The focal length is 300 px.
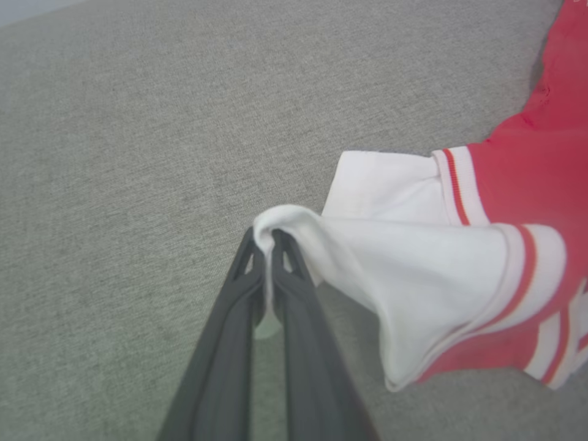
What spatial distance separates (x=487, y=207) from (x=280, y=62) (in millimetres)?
155

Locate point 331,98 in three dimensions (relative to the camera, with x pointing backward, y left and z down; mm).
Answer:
(-184, -23, -76)

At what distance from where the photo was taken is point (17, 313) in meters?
0.13

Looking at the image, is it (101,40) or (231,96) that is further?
(101,40)

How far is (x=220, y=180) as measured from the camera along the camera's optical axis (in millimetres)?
160

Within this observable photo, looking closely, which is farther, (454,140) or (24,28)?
(24,28)

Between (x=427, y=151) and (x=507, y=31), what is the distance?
0.446 ft

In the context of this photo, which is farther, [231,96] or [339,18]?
[339,18]

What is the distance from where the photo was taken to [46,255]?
0.476 feet

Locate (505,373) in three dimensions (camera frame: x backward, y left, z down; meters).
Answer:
(-0.128, -0.090, 0.065)

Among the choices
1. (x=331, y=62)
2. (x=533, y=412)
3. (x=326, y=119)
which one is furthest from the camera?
(x=331, y=62)

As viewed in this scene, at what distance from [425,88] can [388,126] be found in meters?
0.04

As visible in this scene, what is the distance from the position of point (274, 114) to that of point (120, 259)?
0.12 metres

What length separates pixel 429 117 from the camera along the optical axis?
6.94 inches

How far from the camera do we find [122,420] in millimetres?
119

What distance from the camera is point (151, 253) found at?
0.474 feet

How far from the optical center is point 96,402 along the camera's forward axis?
12.1cm

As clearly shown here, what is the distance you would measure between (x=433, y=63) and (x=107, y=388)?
256 mm

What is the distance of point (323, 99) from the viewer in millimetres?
184

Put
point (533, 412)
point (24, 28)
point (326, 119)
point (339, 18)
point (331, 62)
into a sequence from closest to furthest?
point (533, 412)
point (326, 119)
point (331, 62)
point (339, 18)
point (24, 28)

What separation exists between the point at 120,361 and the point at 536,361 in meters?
0.17

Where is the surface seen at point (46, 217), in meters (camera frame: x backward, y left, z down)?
(-0.154, 0.134, -0.002)

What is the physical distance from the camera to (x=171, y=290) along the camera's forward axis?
0.14 meters
